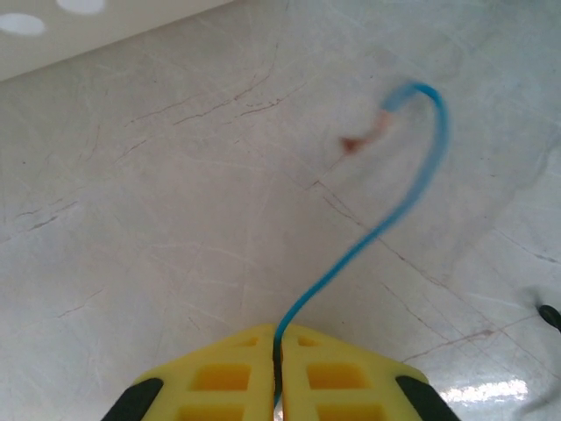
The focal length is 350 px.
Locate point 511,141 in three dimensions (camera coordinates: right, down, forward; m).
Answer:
(0.058, -0.017, 0.084)

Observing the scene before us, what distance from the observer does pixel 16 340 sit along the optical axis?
10.4 cm

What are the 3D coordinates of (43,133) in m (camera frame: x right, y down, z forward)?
(-0.068, -0.023, 0.099)

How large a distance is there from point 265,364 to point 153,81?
0.078 meters

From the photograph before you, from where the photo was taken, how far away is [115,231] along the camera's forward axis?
0.322 ft

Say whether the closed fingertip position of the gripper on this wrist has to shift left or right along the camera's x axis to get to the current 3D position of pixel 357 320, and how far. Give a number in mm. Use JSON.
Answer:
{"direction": "right", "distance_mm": 21}

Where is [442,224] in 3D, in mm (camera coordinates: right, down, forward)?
(42, 3, 87)

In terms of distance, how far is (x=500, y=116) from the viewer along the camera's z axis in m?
0.084

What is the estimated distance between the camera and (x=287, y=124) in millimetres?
91

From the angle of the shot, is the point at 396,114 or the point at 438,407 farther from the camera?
the point at 396,114

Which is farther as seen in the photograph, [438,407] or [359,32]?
[359,32]

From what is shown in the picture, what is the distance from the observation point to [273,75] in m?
0.090

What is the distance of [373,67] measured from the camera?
3.43 inches

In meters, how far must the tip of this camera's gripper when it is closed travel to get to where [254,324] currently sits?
0.008

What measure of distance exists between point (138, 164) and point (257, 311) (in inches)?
2.08

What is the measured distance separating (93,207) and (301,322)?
0.067 m

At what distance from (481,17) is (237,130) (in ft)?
0.218

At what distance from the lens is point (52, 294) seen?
10.2 cm

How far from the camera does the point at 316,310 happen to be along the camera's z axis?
92 mm

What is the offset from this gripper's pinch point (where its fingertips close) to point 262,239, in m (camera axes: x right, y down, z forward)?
(-0.004, -0.028, 0.000)

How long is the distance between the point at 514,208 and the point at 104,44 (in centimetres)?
11.4

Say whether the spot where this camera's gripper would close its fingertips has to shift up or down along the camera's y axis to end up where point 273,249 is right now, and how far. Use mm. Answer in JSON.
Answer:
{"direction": "up", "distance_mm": 25}

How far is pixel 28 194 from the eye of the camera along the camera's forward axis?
0.101 meters
